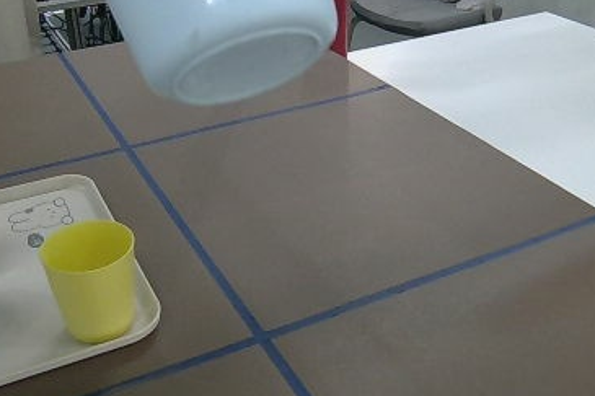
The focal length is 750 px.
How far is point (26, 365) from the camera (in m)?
0.618
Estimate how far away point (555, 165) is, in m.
1.092
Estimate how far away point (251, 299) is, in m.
0.688
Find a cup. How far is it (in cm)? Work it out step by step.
Pixel: (88, 256)
Edge pixels: (84, 223), (92, 343)
Size in the image = √((92 − 84)² + (343 − 223)²) = 120 px
Actual size ≈ 10.1 cm
Distance = focal length × actual size ÷ size in the image = 750 × 10.1 ÷ 120 = 63.1 cm
